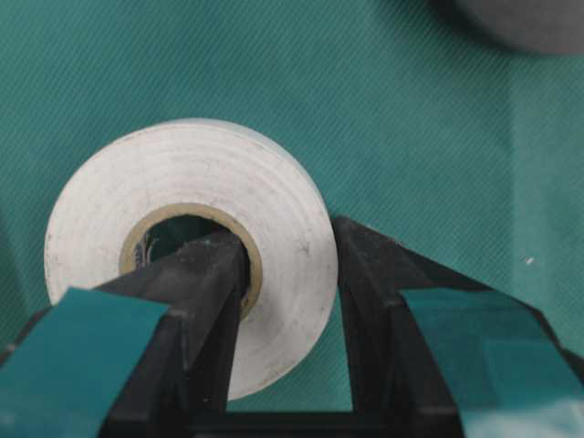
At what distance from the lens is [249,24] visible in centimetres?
15.5

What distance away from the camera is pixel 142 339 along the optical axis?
0.079 meters

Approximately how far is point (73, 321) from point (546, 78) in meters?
0.137

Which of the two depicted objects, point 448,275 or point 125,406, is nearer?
point 125,406

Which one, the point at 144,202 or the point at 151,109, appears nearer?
the point at 144,202

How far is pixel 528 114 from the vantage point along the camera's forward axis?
0.160 meters

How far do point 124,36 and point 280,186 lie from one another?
0.062 meters

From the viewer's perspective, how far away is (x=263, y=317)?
0.145 metres

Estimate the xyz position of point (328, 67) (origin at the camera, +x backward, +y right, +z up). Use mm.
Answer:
(-157, 12, 40)

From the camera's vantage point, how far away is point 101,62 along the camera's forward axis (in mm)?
157

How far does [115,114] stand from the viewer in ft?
0.527

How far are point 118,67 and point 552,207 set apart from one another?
0.128 meters

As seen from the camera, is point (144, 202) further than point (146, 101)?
No

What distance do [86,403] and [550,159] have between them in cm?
14.3

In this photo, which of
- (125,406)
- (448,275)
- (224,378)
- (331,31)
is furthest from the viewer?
(331,31)

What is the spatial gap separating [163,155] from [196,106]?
3.1cm

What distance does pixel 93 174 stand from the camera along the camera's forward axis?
135 millimetres

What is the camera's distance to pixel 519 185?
16.5 centimetres

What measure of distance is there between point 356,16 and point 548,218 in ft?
0.261

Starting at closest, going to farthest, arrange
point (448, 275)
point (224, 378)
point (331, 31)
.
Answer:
1. point (448, 275)
2. point (224, 378)
3. point (331, 31)

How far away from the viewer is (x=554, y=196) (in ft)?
0.542

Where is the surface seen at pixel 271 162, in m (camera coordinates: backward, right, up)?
(-0.135, -0.003, 0.012)

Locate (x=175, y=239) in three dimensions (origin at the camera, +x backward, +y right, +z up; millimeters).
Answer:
(-152, -28, -7)
